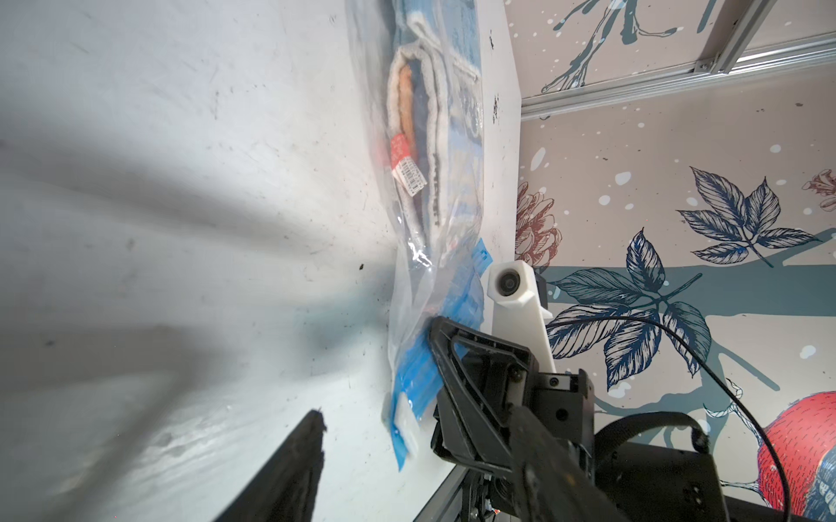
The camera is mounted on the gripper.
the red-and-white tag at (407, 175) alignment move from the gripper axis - 0.005 meters left / 0.050 meters up
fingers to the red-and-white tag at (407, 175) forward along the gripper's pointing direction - 0.108 meters
